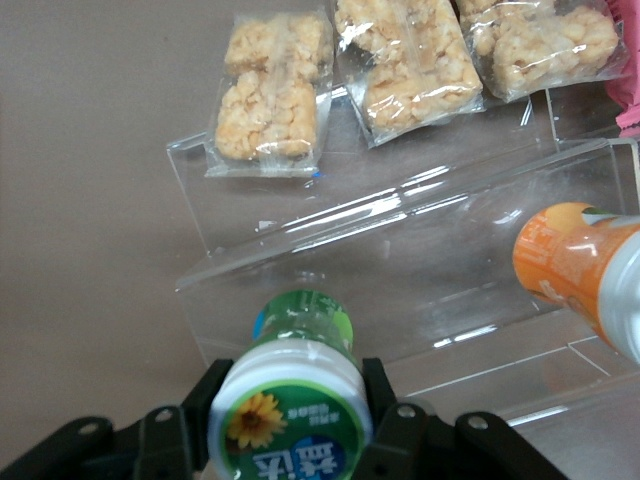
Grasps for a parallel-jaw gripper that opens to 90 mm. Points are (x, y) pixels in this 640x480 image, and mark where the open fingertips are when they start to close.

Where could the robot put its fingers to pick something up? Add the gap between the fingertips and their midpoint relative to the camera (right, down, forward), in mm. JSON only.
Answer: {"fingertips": [[192, 238], [230, 303]], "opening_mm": 56, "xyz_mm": [-84, 23, 286]}

